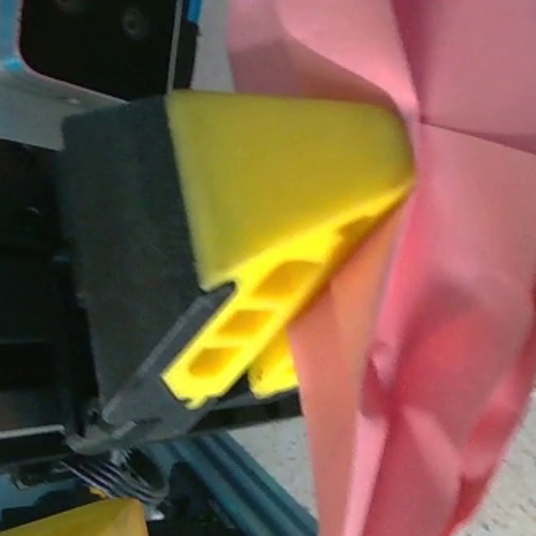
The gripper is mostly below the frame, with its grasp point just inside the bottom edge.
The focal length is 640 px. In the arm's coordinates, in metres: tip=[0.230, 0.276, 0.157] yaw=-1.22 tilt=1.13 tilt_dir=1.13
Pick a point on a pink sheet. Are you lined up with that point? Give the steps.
Pink sheet: pixel (506, 21)
Going straight down, the gripper lands at: (367, 528)
Offset right in the picture ≈ 0.027 m
Offset up in the picture ≈ 0.073 m
Picture right, in the arm's axes = (cos(yaw), sin(yaw)) = (cos(-1.22), sin(-1.22)) = (0.344, -0.939)
Picture up, in the arm's axes = (-sin(yaw), cos(yaw)) = (0.939, 0.344)
Move = offset right * picture right + offset up * picture up = 0.027 * (0.344, -0.939) + 0.073 * (0.939, 0.344) = (0.078, 0.000) m
Goal = tip + move = (0.230, 0.276) + (0.078, 0.000) = (0.308, 0.276) m
Length of the move = sqrt(0.078^2 + 0.000^2) = 0.078 m
Lined up (within 0.02 m)? 0.078 >= 0.02, so no
